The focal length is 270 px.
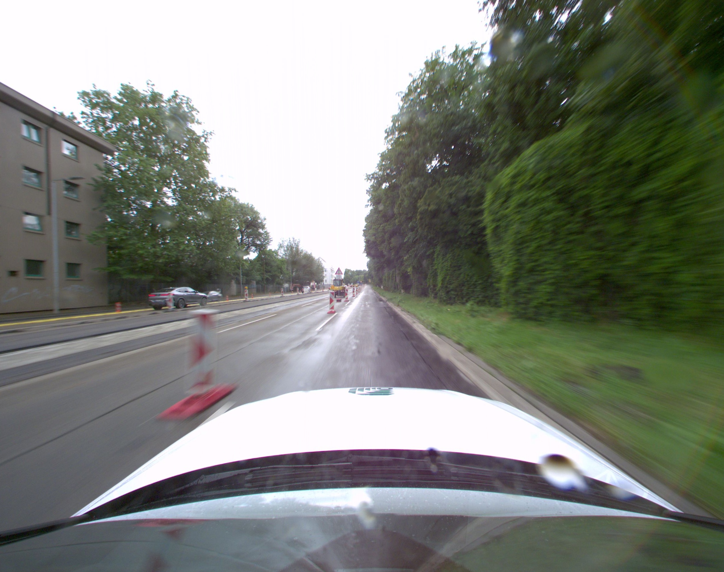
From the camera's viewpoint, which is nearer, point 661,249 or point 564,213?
point 661,249

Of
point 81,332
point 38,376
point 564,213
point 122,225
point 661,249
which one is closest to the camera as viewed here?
point 38,376

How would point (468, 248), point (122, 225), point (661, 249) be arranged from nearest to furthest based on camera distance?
point (661, 249) < point (468, 248) < point (122, 225)

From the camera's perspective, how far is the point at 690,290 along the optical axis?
16.4ft

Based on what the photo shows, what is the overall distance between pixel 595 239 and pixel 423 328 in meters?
4.99

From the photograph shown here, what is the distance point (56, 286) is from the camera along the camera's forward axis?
20725 millimetres

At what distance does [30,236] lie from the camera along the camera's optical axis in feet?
70.7

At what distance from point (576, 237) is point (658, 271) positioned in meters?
1.77

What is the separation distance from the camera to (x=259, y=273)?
229 feet

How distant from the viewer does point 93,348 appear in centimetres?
766

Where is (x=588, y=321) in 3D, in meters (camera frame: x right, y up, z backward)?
(5.55, -0.92, -6.77)

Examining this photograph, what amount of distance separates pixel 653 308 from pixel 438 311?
6606 mm

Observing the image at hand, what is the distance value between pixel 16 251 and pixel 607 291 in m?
35.9

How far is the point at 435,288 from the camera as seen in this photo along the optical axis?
19274 mm

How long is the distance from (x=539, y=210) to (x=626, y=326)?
345 cm

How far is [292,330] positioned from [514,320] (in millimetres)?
7282

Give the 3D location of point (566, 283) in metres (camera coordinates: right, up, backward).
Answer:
(5.24, 0.04, -7.11)

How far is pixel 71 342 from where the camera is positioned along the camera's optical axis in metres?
8.32

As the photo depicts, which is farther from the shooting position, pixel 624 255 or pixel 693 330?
pixel 624 255

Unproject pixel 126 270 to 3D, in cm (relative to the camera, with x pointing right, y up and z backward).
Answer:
(-2514, 142, -2826)

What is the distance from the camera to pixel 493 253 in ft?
29.8

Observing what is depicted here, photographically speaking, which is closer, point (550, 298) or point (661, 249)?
point (661, 249)

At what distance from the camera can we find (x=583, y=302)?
23.3ft
